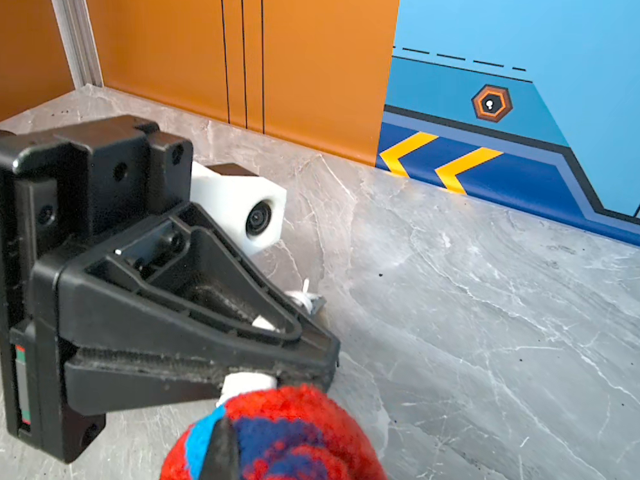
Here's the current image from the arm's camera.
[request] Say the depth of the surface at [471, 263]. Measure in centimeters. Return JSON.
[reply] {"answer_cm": 49.8}
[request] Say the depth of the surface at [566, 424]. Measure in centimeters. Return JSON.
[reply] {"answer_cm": 36.9}
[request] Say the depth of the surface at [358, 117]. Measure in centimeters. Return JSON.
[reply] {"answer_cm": 64.1}
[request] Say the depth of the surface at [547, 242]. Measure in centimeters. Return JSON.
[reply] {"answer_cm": 53.2}
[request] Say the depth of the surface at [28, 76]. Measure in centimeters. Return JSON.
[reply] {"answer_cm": 72.7}
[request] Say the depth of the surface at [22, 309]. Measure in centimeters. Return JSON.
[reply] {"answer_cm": 12.9}
